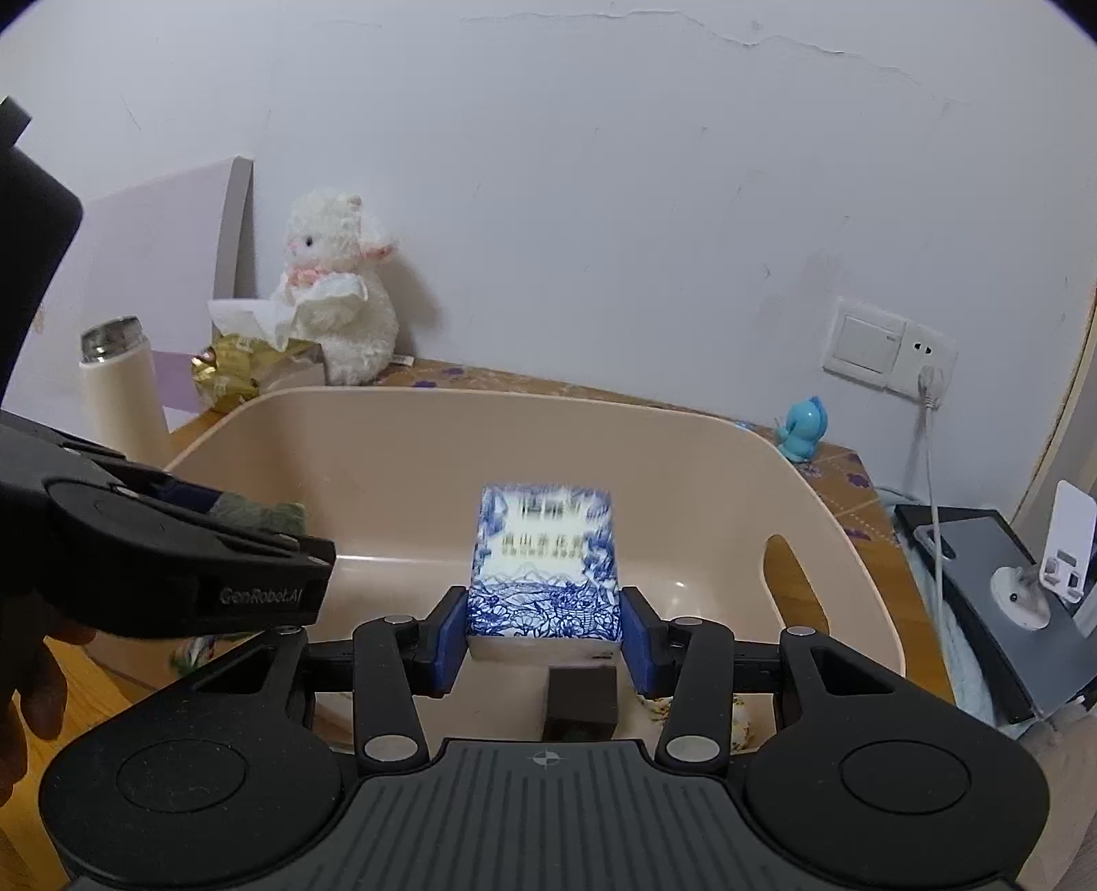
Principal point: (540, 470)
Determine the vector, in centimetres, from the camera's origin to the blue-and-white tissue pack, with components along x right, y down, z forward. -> (-0.1, 3.0, 13.4)
